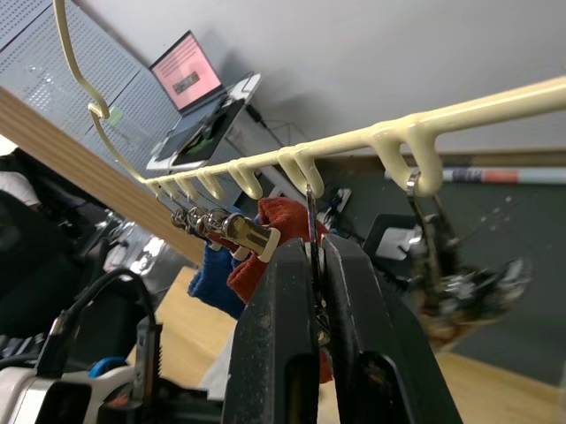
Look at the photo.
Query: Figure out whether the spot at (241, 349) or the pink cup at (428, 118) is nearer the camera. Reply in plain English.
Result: I don't see a pink cup.
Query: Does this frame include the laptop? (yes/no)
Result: Yes.
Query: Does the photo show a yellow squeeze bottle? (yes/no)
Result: No.
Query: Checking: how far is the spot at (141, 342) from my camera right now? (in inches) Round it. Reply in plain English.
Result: Its depth is about 8 inches.
